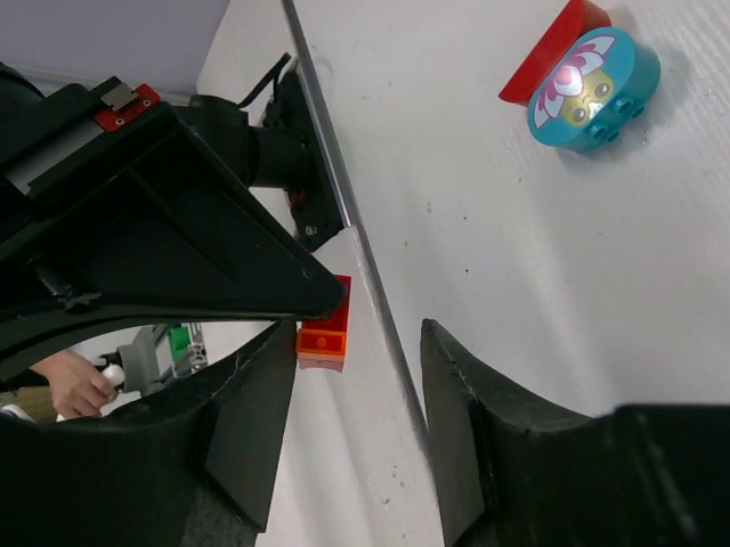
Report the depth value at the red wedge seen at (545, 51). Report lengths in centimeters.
~24 cm

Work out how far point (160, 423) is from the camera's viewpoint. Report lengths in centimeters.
~6 cm

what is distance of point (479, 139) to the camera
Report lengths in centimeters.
~32 cm

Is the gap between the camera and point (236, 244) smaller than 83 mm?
Nope

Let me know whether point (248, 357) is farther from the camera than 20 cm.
Nope

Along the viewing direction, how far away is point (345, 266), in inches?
~18 in

